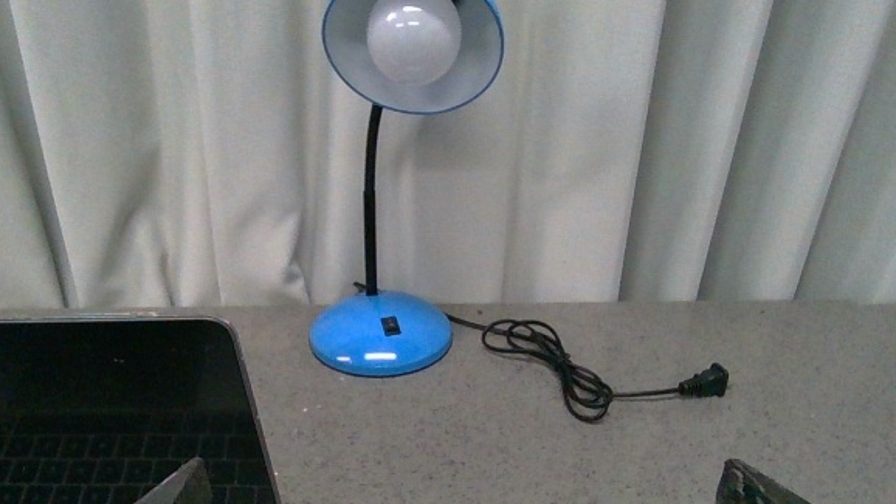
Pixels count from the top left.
Reading the photo right to left like a line of Arabic text, do you come to the laptop at pixel 44,422 after or before the photo's centre?
Answer: After
Which of the laptop at pixel 44,422 or the blue desk lamp at pixel 411,33 could the wrist camera touch with a shorter straight move?
Answer: The laptop
If the blue desk lamp at pixel 411,33 were perfectly sharp in this shot, would any blur on the laptop at pixel 44,422 come from it being in front of the focus or behind the focus?
Answer: In front of the focus
Were the blue desk lamp at pixel 411,33 swapped with the laptop at pixel 44,422, would the blue desk lamp at pixel 411,33 move toward the right side of the frame?
Answer: No
